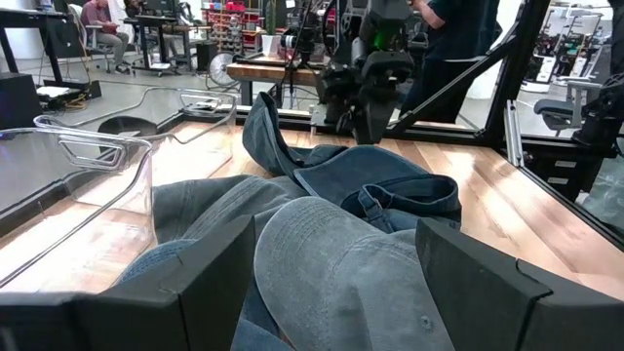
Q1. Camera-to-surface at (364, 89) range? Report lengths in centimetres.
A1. 46.1 centimeters

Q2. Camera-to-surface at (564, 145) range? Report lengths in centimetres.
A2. 76.7 centimeters

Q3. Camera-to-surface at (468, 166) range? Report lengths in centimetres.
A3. 64.3 centimeters

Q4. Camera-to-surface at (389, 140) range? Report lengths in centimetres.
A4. 75.8 centimeters

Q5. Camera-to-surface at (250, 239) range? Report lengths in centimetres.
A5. 9.7 centimeters

